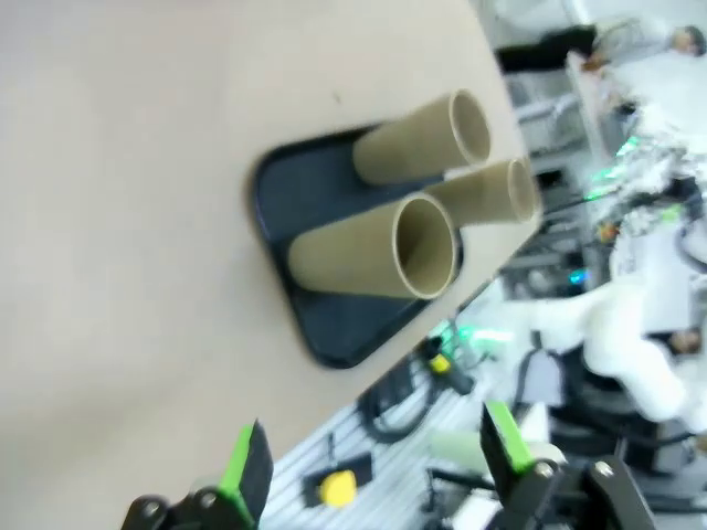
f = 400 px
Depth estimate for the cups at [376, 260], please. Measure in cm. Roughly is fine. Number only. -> 32
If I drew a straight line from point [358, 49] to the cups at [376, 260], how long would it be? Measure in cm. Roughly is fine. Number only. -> 35
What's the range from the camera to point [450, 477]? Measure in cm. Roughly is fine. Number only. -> 66
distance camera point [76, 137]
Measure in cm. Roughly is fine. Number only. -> 27
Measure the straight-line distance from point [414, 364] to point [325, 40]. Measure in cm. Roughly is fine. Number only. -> 60
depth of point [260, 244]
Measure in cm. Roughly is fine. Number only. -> 40
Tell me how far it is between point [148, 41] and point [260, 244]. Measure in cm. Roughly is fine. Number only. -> 24
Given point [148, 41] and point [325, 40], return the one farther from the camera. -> point [325, 40]
